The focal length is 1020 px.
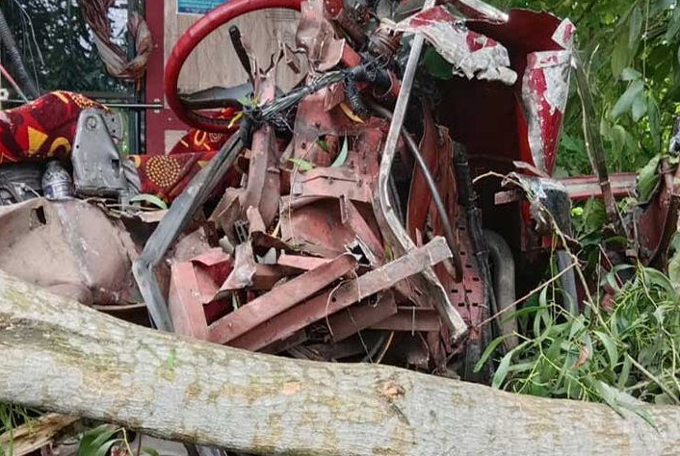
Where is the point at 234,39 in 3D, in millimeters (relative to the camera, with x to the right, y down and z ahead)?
(-396, -707, 3835)

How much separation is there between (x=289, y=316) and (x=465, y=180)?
1.08 metres

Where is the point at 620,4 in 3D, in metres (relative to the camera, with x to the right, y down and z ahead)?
(1.73, -1.38, 6.30)

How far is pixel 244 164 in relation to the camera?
12.0ft

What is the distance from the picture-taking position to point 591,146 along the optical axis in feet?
12.5

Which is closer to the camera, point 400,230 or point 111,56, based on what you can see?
point 400,230

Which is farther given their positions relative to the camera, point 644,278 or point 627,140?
point 627,140

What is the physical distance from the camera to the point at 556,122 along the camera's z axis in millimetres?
3458

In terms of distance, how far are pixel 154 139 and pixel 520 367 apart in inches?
177

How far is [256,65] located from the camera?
12.2ft

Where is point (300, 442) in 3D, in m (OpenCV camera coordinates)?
(-0.09, 0.48, 2.25)

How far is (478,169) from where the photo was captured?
158 inches

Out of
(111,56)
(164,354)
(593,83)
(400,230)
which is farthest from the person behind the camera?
(111,56)

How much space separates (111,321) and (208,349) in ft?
0.72

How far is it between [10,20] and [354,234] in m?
4.55

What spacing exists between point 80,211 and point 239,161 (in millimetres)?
621

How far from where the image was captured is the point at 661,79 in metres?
4.93

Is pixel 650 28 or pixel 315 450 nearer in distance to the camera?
pixel 315 450

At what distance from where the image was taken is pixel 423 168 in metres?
3.32

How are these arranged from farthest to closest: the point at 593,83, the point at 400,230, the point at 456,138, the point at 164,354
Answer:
1. the point at 593,83
2. the point at 456,138
3. the point at 400,230
4. the point at 164,354

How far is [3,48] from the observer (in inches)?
262

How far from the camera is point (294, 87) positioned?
12.1 ft

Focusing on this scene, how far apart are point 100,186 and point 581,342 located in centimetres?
171
